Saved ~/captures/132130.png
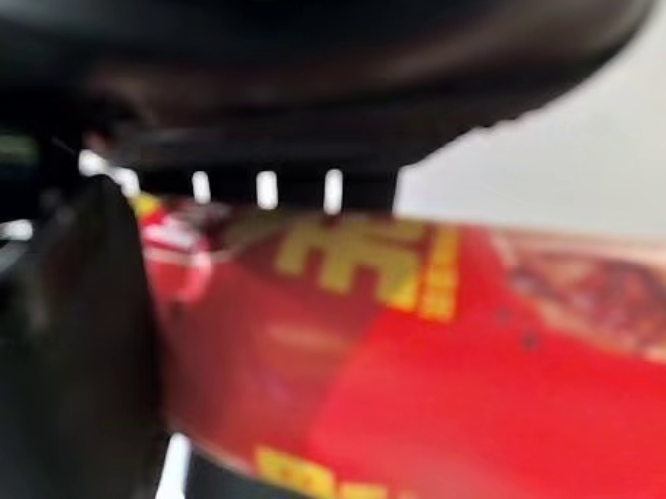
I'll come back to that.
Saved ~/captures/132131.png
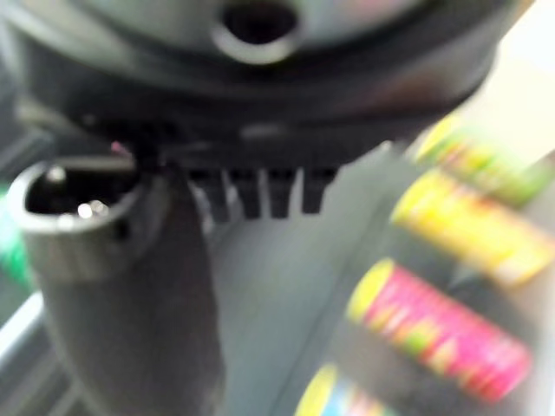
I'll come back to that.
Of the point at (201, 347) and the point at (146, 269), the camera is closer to the point at (146, 269).
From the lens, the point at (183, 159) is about 6.6 centimeters away.
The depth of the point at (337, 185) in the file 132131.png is 57.3 centimeters.
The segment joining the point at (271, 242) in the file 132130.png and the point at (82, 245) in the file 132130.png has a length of 3.7 centimeters.
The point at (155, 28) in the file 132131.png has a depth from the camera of 3.8 centimeters.
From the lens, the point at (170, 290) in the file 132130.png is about 8.3 centimeters away.
